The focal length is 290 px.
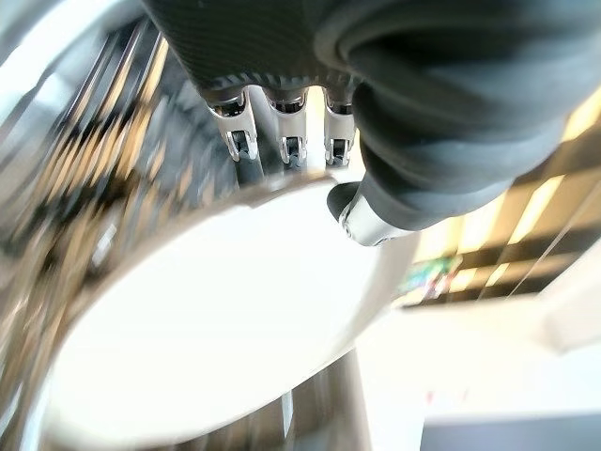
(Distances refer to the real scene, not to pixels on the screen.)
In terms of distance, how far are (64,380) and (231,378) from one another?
4.49 inches

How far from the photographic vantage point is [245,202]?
12.6 centimetres

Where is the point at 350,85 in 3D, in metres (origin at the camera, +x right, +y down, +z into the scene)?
(0.013, -0.045, 0.085)

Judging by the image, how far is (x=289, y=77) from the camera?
0.261 ft

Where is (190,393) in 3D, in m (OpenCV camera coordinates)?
(-0.087, 0.114, 0.222)

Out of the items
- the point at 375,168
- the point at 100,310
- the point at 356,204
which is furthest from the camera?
the point at 100,310

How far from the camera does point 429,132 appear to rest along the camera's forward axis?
0.176ft

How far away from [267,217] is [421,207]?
0.283 feet

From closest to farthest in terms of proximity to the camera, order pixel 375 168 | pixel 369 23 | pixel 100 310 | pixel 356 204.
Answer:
pixel 369 23 → pixel 375 168 → pixel 356 204 → pixel 100 310

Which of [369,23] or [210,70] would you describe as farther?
[210,70]

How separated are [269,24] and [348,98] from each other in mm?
46

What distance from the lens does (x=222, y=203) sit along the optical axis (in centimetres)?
12.6

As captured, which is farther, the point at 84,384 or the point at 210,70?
the point at 84,384

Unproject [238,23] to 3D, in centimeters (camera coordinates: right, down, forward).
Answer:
(-1.5, -4.8, 6.5)

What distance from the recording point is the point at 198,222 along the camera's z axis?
0.424 feet

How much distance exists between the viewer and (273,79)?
8.2 cm

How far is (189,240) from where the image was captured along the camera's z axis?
13.8 centimetres

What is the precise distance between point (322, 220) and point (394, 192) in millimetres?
102

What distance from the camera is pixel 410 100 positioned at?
51 mm

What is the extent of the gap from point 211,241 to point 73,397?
0.382 ft

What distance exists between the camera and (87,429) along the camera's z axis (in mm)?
173

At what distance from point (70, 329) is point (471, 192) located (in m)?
0.176

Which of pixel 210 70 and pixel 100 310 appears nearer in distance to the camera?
pixel 210 70
